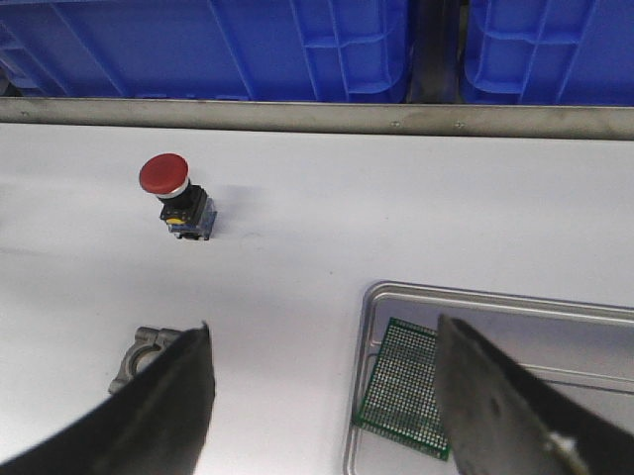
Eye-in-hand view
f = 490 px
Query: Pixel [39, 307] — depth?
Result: 41.1 cm
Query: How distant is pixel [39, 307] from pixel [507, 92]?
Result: 42.6 cm
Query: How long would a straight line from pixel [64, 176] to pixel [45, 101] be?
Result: 9.2 cm
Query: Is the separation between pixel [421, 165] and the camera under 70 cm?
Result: yes
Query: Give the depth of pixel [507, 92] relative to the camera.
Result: 40.1 cm
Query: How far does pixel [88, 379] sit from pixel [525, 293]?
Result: 32.7 cm
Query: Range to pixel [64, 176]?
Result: 49.4 cm
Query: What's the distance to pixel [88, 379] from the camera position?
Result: 36.7 cm
